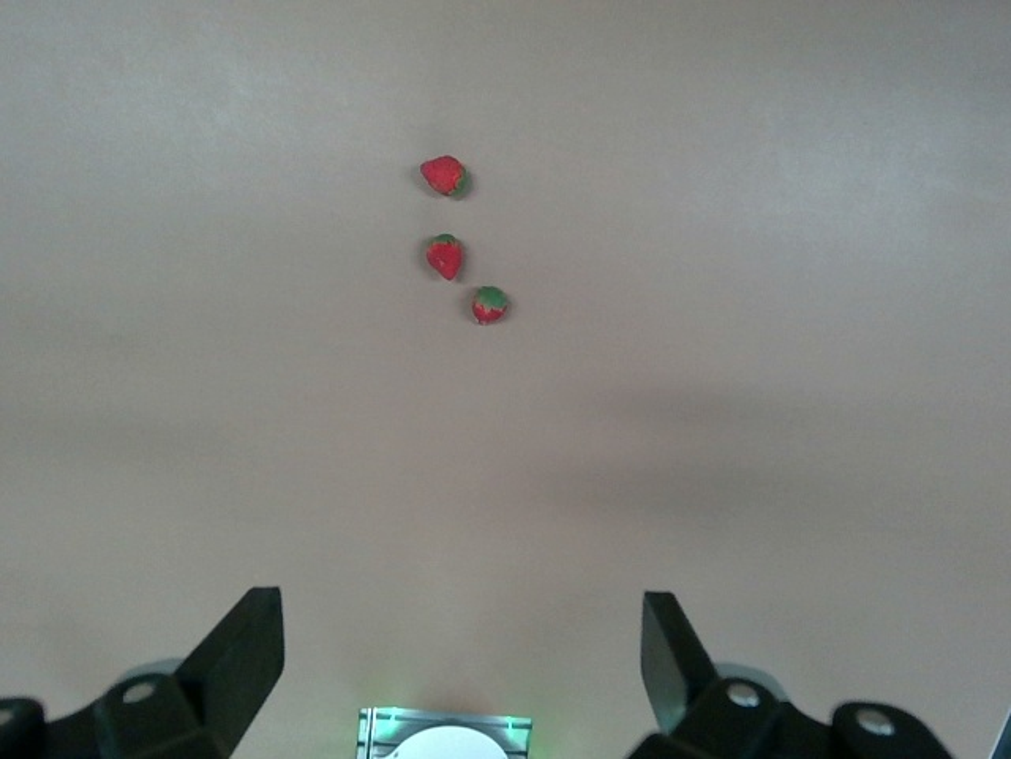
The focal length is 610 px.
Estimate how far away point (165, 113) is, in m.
0.52
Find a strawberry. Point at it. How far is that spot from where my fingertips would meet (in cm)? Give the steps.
Where the fingertips would meet: pixel (469, 604), depth ≈ 16.4 cm
Strawberry: pixel (444, 173), depth ≈ 51.8 cm
Forward = object depth − fingertip depth = 51.8 − 16.4 = 35.4 cm
Right of the fingertips ≈ -4.4 cm
Down from the fingertips ≈ -23.7 cm
Straight-line distance = √(forward² + right² + down²) = √(35.4² + (-4.4)² + (-23.7)²) = 42.8 cm
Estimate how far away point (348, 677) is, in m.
0.67
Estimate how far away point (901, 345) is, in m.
0.60
